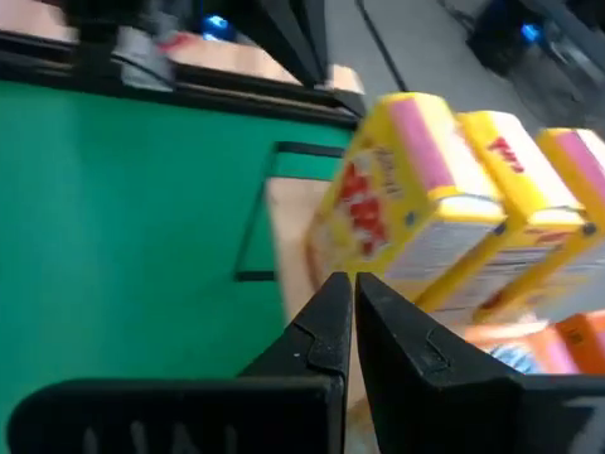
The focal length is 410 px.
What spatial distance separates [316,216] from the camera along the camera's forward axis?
0.860 feet

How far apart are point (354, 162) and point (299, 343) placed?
0.16 m

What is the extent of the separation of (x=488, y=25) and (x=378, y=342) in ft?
12.52

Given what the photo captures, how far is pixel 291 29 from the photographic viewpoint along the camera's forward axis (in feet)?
0.67

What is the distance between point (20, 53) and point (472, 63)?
129.37 inches

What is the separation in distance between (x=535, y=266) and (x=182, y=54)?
55.5cm

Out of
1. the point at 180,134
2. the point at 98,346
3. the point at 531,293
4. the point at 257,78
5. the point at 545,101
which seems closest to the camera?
the point at 531,293

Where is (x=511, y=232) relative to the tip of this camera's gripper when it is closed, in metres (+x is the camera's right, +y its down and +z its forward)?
(0.081, -0.015, 0.075)

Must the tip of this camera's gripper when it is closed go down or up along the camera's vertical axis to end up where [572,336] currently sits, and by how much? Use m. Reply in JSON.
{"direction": "down", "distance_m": 0.024}

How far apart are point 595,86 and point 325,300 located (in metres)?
3.66

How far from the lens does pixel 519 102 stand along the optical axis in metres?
2.95

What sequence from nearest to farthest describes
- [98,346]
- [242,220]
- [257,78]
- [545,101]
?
[98,346] < [242,220] < [257,78] < [545,101]

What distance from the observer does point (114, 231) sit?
0.41m

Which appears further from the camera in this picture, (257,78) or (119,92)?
(257,78)

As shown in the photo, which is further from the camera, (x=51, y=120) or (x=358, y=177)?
(x=51, y=120)

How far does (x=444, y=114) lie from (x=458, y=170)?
0.126 ft

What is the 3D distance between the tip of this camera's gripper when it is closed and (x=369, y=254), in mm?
94

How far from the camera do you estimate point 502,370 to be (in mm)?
59

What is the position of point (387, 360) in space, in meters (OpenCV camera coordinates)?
(0.015, 0.024, 0.073)

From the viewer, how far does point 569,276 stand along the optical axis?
0.796ft

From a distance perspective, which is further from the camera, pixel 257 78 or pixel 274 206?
pixel 257 78

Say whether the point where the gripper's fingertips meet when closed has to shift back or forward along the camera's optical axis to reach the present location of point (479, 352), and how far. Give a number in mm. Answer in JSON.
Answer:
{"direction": "back", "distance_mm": 45}

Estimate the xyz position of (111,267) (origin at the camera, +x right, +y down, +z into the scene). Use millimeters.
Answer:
(-177, 38, 387)

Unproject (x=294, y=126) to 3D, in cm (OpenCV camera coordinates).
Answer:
(-1.1, -14.6, 59.8)

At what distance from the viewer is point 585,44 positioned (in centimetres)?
274.9

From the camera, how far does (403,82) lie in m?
2.59

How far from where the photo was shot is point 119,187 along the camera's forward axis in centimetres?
44.3
